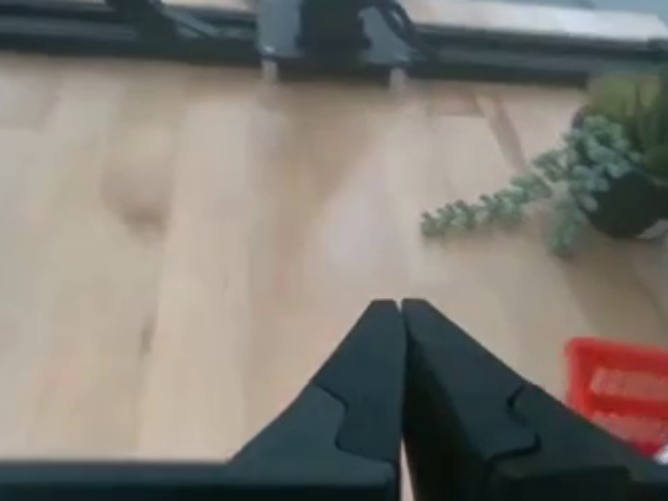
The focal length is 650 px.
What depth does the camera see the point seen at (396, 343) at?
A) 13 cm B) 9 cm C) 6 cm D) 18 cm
B) 9 cm
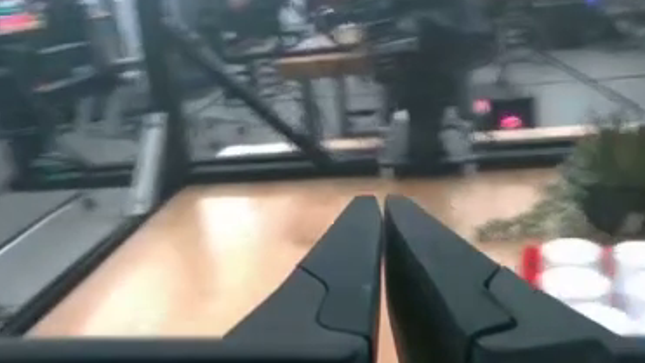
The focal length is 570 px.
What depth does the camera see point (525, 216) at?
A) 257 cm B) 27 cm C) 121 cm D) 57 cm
D) 57 cm
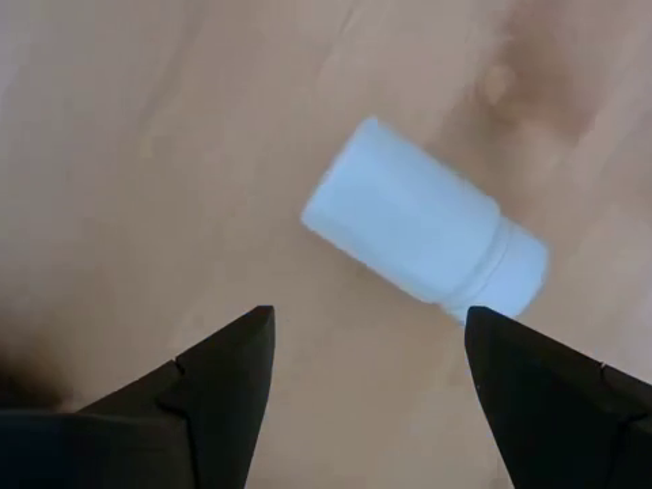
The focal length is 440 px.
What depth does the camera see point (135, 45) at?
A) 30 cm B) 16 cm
B) 16 cm
